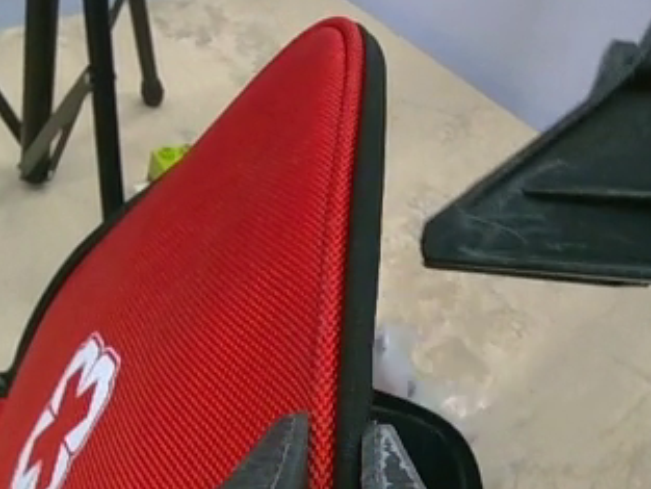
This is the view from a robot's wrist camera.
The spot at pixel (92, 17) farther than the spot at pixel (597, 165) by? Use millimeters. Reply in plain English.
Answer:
About 183 mm.
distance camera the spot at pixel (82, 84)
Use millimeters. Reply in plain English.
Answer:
Close to 447 mm.
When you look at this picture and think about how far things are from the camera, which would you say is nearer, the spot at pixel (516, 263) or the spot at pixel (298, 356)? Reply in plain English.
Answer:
That's the spot at pixel (298, 356).
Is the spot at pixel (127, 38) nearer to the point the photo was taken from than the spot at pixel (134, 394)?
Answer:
No
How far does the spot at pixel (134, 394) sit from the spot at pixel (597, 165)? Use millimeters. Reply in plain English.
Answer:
~146 mm
